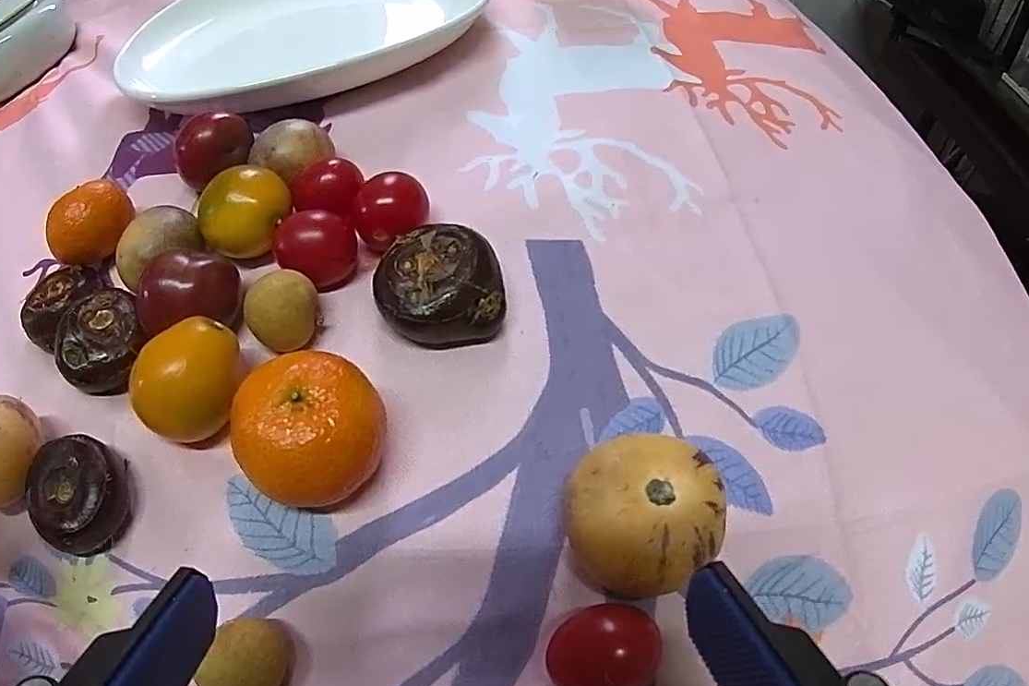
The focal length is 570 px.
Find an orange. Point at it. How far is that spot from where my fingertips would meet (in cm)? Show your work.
Where the fingertips would meet: at (458, 566), depth ~ 12.9 cm
Orange: at (309, 424), depth ~ 14.8 cm
Forward = object depth - fingertip depth = 14.8 - 12.9 = 1.9 cm
Right of the fingertips ~ -4.0 cm
Down from the fingertips ~ -3.3 cm
Straight-line distance = sqrt(forward**2 + right**2 + down**2) = sqrt(1.9**2 + (-4.0)**2 + (-3.3)**2) = 5.5 cm
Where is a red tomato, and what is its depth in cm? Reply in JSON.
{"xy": [391, 203], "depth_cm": 20.5}
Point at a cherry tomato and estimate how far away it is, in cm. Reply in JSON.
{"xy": [601, 657], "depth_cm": 12.9}
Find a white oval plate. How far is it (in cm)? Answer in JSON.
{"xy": [324, 23], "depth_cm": 32.7}
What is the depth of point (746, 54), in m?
0.281
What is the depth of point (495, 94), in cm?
27.5
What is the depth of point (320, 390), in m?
0.152
